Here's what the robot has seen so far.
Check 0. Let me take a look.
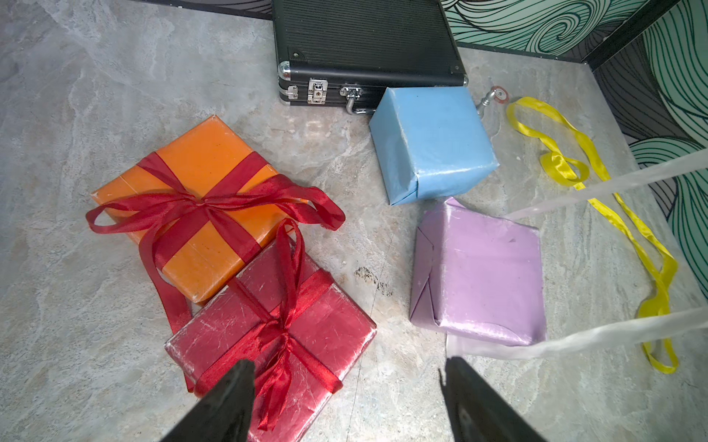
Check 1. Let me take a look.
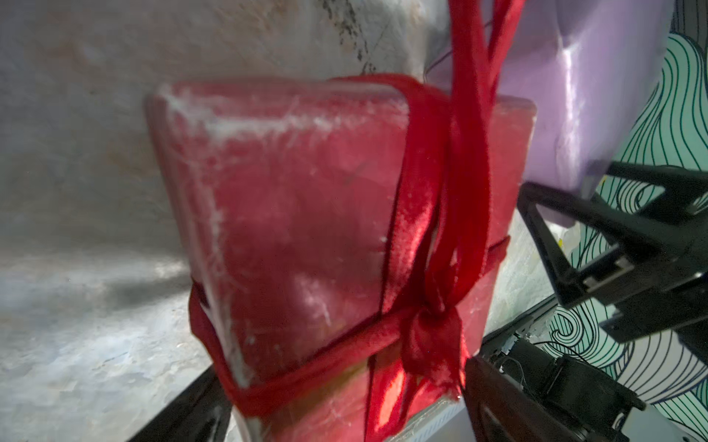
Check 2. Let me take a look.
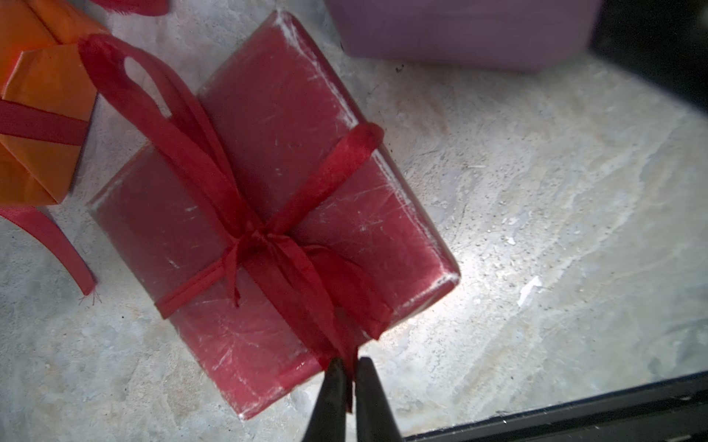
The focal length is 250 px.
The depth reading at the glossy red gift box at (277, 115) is 106 millimetres.
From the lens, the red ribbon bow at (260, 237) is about 107 millimetres away.
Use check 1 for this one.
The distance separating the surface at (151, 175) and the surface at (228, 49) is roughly 58 millimetres.
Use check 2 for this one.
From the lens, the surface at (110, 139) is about 201 millimetres away.
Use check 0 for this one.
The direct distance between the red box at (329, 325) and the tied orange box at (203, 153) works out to 203 millimetres.
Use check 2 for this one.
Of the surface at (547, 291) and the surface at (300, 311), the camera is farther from the surface at (547, 291).
